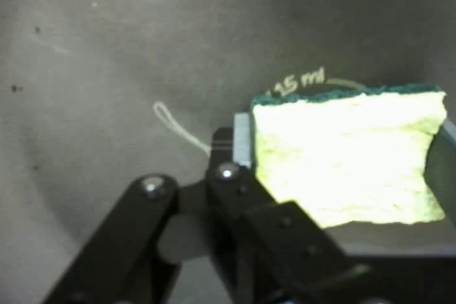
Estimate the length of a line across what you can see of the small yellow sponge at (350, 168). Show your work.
Real size: about 4.4 cm
Endpoints: (348, 96), (353, 222)
Size in the image = sqrt((353 - 348)^2 + (222 - 96)^2) = 126 px
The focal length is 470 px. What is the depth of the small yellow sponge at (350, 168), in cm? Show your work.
Distance from the camera = focal length * real size / size in the image = 470 * 4.4 / 126 = 16.4 cm
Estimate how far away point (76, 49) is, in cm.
16.5
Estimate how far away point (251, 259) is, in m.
0.099
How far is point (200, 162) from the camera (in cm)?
18.5
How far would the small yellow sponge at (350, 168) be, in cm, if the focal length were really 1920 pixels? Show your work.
Distance from the camera = focal length * real size / size in the image = 1920 * 4.4 / 126 = 67.0 cm
